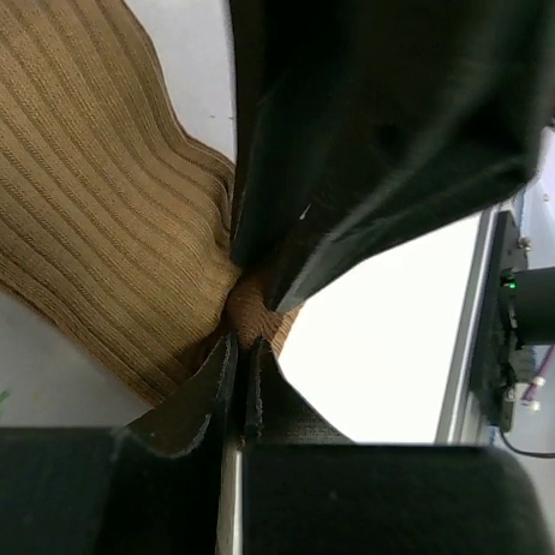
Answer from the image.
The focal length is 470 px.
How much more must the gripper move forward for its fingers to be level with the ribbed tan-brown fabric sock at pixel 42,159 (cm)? 1.9 centimeters
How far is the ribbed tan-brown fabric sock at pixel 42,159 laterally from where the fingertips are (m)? 0.051 meters left
